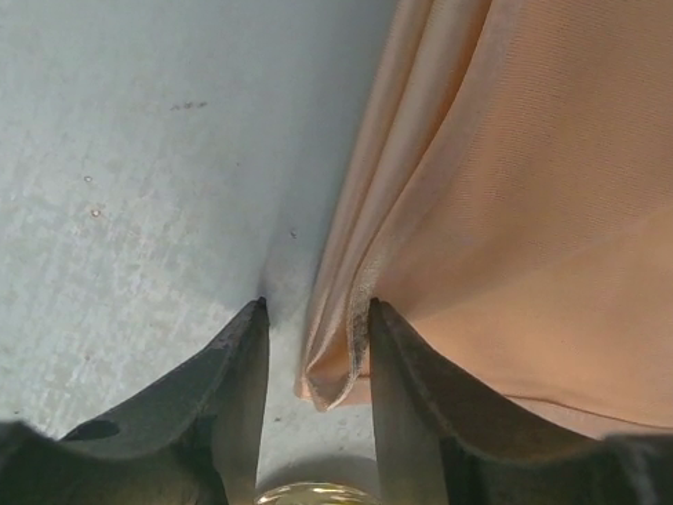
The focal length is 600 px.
Is the spot at pixel (588, 186) less than 9 cm from the camera? (Y/N)
N
What's the distance to the spot at pixel (148, 65) from the camera position? (Unit: centimetres)
12.1
In three-dimensional space, how far apart are the spot at pixel (588, 186) and the spot at pixel (436, 246)? (Unit: centimetres)
3.7
Can you tell how far the spot at pixel (513, 404) is from the camera? (Unit: centimetres)
8.6
At what distance from the camera does the spot at pixel (436, 246) appear? (Unit: centimetres)
13.9
